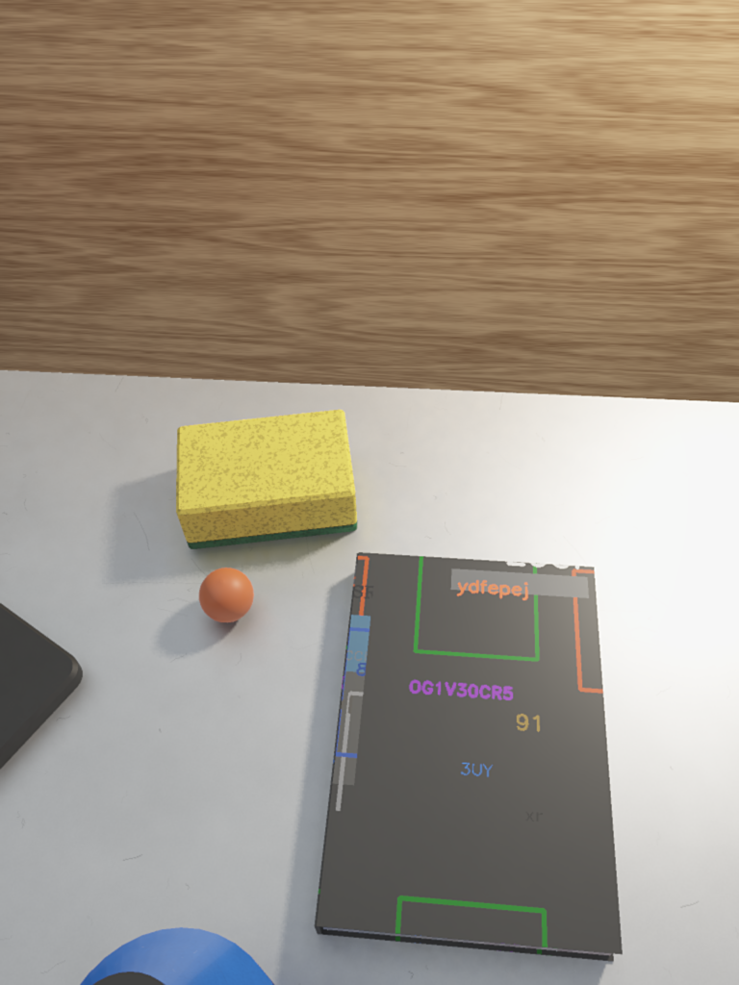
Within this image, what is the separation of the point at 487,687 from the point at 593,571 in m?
0.085

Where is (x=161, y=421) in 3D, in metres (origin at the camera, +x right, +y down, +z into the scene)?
(-0.128, -0.043, 0.541)

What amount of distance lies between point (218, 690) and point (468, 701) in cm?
12.3

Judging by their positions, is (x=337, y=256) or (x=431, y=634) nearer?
(x=431, y=634)

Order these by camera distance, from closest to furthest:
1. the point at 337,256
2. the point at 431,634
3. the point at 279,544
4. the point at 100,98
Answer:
the point at 431,634 → the point at 279,544 → the point at 100,98 → the point at 337,256

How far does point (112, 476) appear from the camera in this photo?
517 millimetres

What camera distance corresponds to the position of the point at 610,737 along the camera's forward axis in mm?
417

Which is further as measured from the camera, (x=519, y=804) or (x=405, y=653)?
(x=405, y=653)

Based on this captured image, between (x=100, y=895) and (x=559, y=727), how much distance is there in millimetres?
214

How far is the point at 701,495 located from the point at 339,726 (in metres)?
0.246

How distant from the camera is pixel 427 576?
45.0 cm

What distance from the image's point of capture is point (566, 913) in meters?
0.356

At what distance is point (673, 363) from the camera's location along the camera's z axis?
850 millimetres

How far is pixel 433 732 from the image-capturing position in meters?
0.401

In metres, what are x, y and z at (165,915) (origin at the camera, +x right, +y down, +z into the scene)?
(-0.087, 0.180, 0.376)

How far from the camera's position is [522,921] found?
0.354 m

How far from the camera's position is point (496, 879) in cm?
36.4
